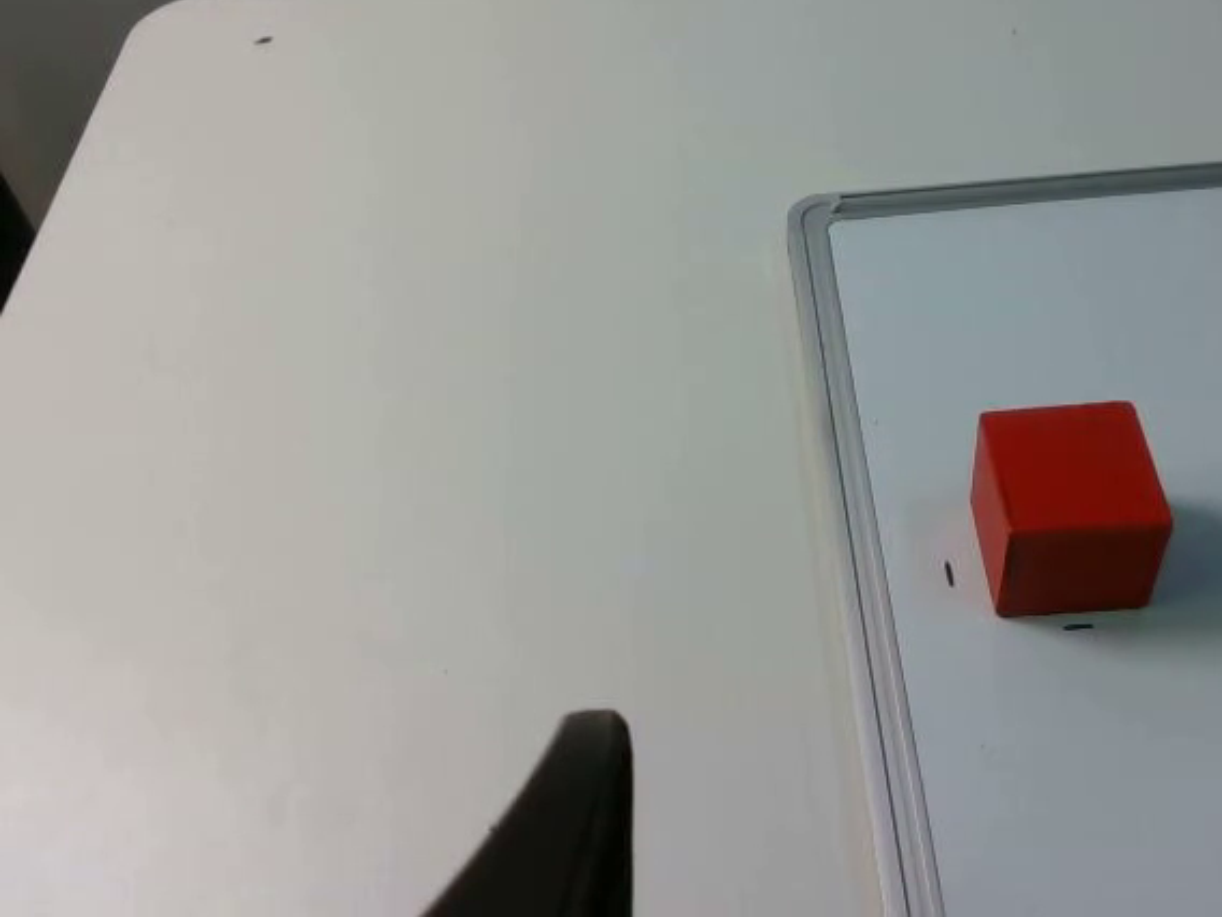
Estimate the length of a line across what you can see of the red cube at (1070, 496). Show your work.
Actual size ≈ 6.7 cm
Endpoints: (1063, 408), (1079, 610)
Size in the image = √((1079 - 1063)² + (610 - 408)²) = 203 px
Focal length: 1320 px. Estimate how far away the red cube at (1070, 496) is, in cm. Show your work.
Depth = focal length × actual size / size in the image = 1320 × 6.7 / 203 = 43.6 cm
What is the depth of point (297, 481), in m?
0.512
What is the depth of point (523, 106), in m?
0.671
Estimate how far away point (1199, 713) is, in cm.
41.8
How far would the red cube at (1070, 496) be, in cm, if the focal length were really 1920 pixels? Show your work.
Depth = focal length × actual size / size in the image = 1920 × 6.7 / 203 = 63.4 cm
